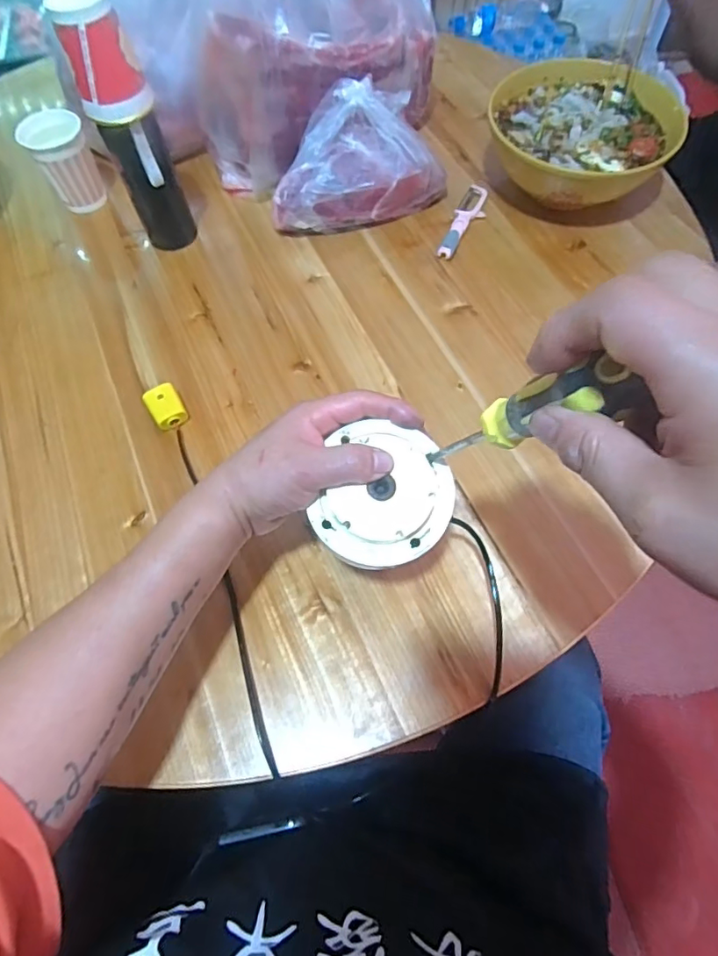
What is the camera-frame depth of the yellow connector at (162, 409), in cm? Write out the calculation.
Opposite edges: (154, 386), (178, 428)
True size across the view ≈ 4.9 cm
Apparent size = sqrt((178 - 154)^2 + (428 - 386)^2) = 48 px
Focal length ≈ 520 px
Distance from the camera = focal length * true size / apparent size = 520 * 4.9 / 48 = 53.1 cm
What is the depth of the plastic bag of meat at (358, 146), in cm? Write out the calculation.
Opposite edges: (275, 189), (446, 189)
True size across the view ≈ 20.8 cm
Apparent size = 446 - 275 = 171 px
Distance from the camera = focal length * true size / apparent size = 520 * 20.8 / 171 = 63.3 cm
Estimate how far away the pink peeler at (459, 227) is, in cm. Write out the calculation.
Opposite edges: (484, 188), (441, 259)
True size across the view ≈ 10.6 cm
Apparent size = sqrt((484 - 441)^2 + (259 - 188)^2) = 83 px
Distance from the camera = focal length * true size / apparent size = 520 * 10.6 / 83 = 66.4 cm
